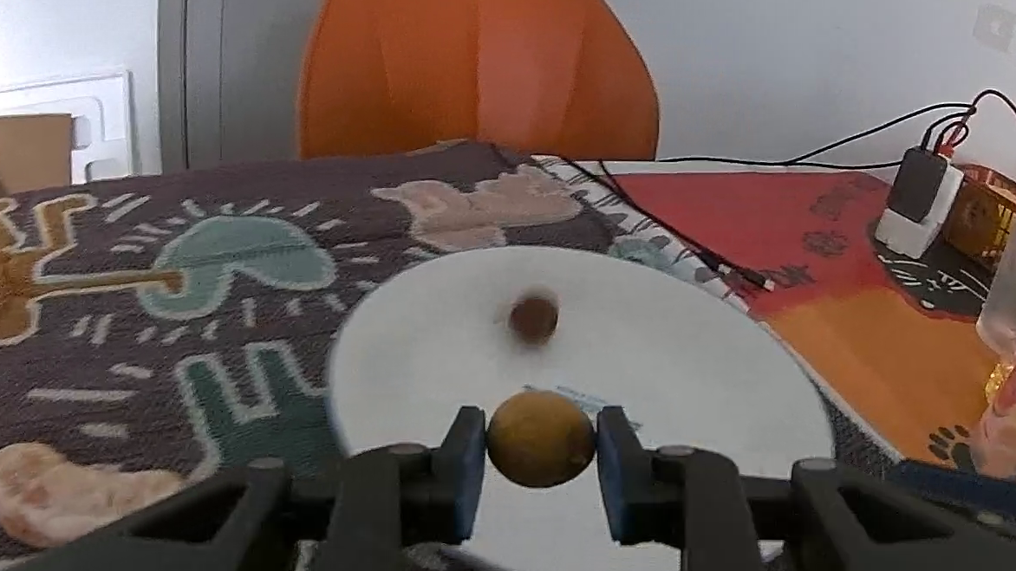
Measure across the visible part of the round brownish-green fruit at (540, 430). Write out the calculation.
Actual span ≈ 2.1 cm
Edges: (540, 391), (540, 487)
Apparent span = 487 - 391 = 96 px
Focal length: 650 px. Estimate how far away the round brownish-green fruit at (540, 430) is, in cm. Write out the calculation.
Distance = focal length * actual span / apparent span = 650 * 2.1 / 96 = 14.2 cm
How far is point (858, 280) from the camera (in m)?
0.490
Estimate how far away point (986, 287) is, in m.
0.542
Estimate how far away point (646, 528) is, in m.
0.099
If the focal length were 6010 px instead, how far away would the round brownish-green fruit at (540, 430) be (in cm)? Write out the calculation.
Distance = focal length * actual span / apparent span = 6010 * 2.1 / 96 = 131.5 cm
